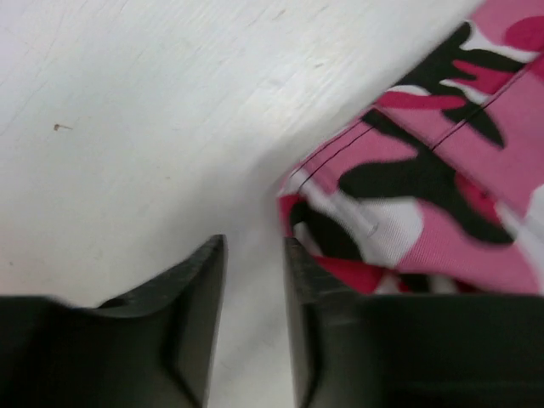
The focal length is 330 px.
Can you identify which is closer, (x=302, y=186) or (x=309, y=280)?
(x=309, y=280)

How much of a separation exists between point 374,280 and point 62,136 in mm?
181

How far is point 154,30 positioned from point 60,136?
78 mm

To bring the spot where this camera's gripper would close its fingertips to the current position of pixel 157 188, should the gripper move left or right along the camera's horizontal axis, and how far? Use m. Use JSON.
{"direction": "left", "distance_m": 0.056}

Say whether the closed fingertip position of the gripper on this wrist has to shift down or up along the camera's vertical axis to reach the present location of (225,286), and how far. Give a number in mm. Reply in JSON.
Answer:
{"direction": "down", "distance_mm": 31}

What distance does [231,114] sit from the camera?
0.182 meters

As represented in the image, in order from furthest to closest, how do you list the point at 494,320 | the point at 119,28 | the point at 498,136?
the point at 119,28 → the point at 498,136 → the point at 494,320

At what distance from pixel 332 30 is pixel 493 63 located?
81 mm

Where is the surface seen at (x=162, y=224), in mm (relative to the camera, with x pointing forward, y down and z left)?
(192, 10, 59)

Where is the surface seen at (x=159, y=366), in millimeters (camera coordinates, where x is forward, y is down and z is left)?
(67, 32, 21)

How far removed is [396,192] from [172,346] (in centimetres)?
11.5

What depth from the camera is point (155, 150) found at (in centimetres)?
18.6

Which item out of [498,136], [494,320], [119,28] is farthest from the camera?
[119,28]

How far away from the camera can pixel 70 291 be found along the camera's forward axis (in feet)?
0.654

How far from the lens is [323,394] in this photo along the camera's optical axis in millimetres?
69

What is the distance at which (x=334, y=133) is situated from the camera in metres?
0.184

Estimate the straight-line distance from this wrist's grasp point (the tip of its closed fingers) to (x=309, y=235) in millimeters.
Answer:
28

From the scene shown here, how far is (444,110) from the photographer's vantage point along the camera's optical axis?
15.7cm

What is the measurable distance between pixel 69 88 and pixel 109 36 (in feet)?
0.117

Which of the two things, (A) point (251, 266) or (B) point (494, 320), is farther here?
(A) point (251, 266)

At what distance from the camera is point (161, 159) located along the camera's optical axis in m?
0.186

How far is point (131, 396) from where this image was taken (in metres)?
0.061

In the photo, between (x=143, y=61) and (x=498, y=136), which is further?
(x=143, y=61)

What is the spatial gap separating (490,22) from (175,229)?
0.652 ft

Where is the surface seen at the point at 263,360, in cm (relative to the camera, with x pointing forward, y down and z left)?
(20.6, 9.5, 0.2)

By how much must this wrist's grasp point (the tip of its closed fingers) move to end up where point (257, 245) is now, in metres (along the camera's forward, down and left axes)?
(0.045, 0.005, 0.000)

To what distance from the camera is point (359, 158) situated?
0.155 meters
